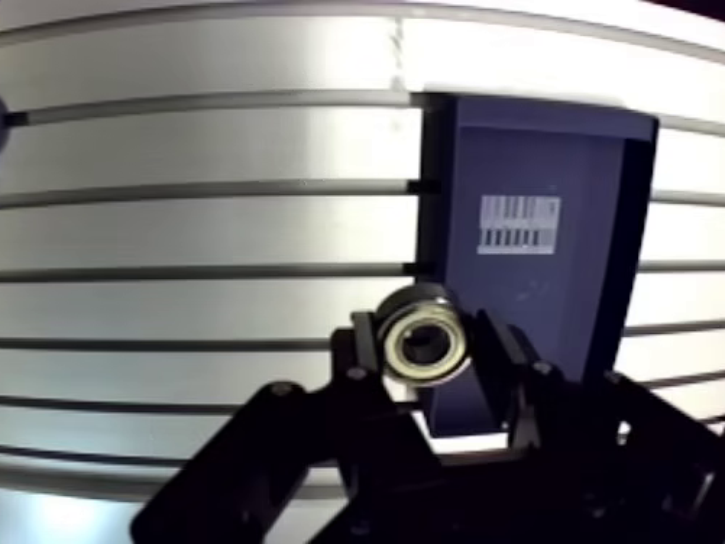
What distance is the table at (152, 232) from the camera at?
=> about 12.1 in
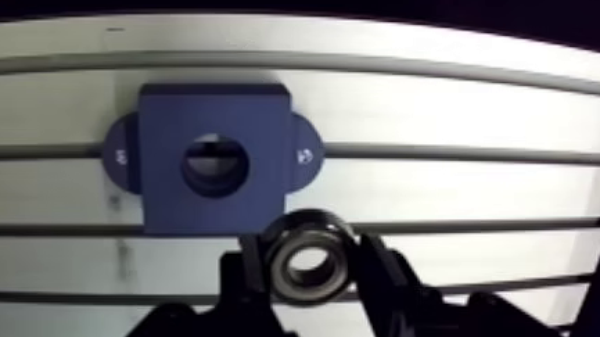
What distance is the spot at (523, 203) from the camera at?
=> about 13.3 in
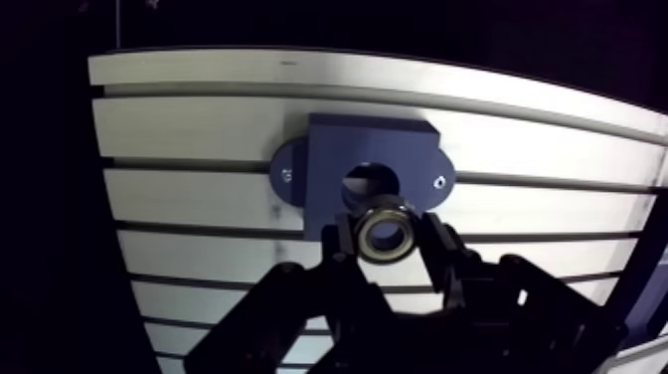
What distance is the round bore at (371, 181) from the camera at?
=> about 9.4 in
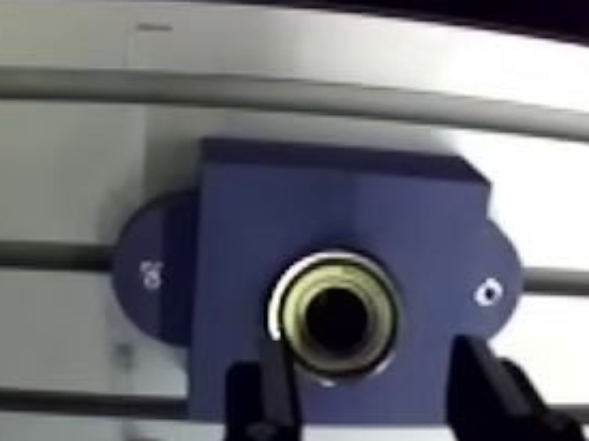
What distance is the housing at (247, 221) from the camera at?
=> about 8.1 in
